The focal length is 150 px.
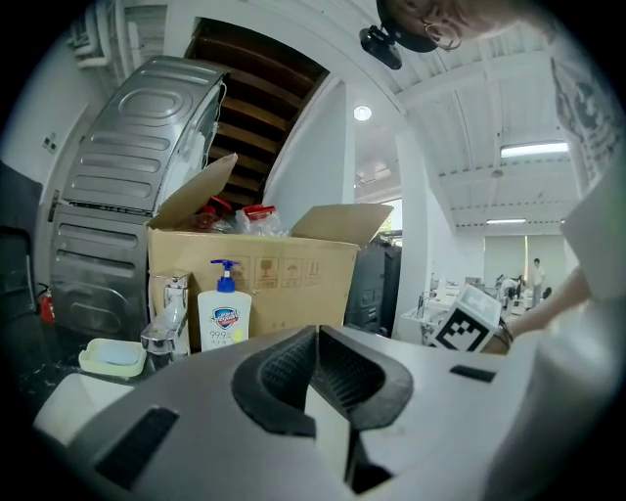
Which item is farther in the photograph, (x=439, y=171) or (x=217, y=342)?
(x=439, y=171)

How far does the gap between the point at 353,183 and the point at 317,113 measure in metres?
1.084

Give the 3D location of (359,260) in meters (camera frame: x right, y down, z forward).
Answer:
(0.314, 0.075, 1.010)

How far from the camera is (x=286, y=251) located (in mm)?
321

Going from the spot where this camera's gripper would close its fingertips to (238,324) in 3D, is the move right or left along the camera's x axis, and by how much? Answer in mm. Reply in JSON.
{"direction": "left", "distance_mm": 139}

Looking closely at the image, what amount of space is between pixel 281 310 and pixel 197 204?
0.428 metres

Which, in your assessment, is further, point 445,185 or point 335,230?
point 445,185

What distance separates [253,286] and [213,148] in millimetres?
1852

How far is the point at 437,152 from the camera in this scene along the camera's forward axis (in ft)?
5.308

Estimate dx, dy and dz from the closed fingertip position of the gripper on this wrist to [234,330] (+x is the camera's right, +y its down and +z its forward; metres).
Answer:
(-0.144, 0.082, 0.103)

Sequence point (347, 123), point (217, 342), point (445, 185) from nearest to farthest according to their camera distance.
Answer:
point (217, 342)
point (347, 123)
point (445, 185)

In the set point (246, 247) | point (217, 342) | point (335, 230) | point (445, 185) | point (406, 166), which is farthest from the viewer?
point (445, 185)

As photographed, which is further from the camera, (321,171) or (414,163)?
(414,163)

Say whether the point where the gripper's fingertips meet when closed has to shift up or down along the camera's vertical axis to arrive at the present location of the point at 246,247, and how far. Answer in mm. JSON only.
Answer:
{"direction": "up", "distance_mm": 60}

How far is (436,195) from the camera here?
233.4cm

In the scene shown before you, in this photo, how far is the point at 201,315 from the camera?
19.0 cm

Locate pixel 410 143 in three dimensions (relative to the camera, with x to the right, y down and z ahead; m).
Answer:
(1.025, -1.151, 1.215)

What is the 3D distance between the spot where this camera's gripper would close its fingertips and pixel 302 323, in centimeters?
30.6

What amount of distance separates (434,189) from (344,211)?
2.783 m

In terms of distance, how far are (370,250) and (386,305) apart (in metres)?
0.697

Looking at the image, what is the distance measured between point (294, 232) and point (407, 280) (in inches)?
42.18

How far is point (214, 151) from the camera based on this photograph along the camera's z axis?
4.184ft

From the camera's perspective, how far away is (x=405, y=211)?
1.264 meters

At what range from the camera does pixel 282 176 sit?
167.5 centimetres

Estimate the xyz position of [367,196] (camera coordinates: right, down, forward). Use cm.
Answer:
(230.9, -238.5, 608.7)

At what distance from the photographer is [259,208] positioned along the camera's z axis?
546 millimetres

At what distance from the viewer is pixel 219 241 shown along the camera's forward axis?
0.249 metres
